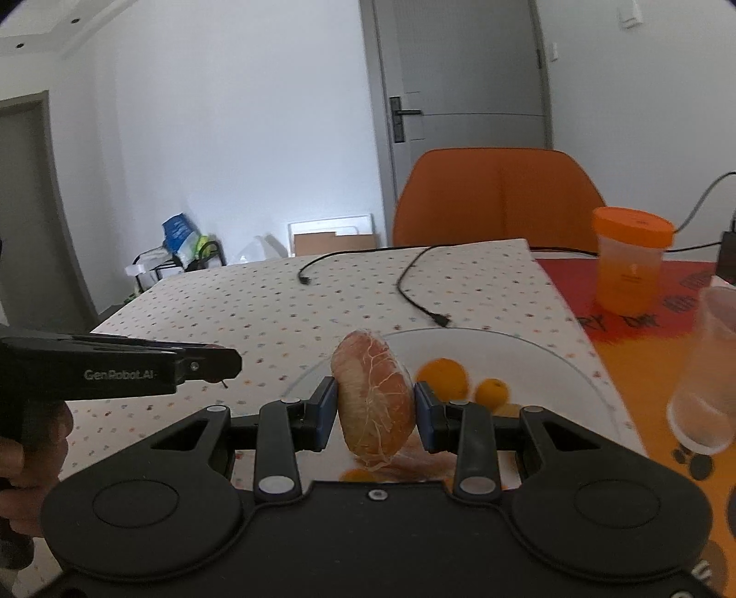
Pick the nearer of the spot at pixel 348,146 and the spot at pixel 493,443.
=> the spot at pixel 493,443
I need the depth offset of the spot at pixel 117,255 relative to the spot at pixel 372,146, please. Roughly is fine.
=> approximately 0.4m
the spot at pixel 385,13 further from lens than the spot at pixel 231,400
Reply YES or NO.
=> YES
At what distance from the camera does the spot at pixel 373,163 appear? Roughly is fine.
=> approximately 1.7m
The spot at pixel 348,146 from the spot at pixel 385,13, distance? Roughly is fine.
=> approximately 0.8m
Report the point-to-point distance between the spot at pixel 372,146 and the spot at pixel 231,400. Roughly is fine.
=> approximately 1.6m
